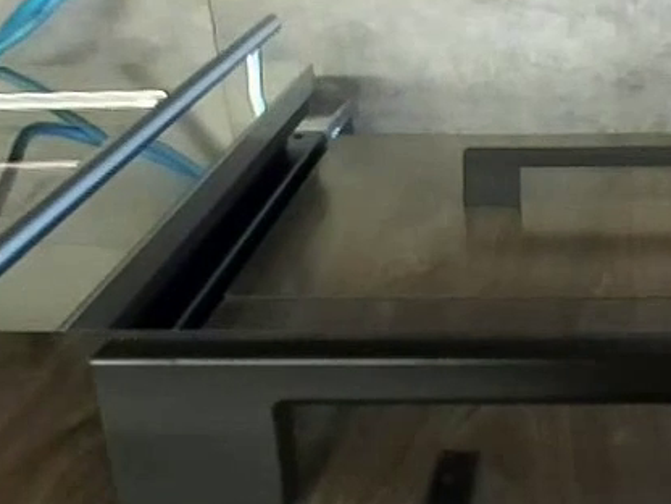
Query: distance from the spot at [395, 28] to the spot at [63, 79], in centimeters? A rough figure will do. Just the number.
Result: 29
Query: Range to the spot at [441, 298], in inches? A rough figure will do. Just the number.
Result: 26
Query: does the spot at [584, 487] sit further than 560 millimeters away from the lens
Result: no
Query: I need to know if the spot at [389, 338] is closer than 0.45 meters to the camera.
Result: yes
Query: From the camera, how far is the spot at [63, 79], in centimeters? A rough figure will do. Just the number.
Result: 110
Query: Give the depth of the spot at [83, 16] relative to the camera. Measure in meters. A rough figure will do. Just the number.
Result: 1.08
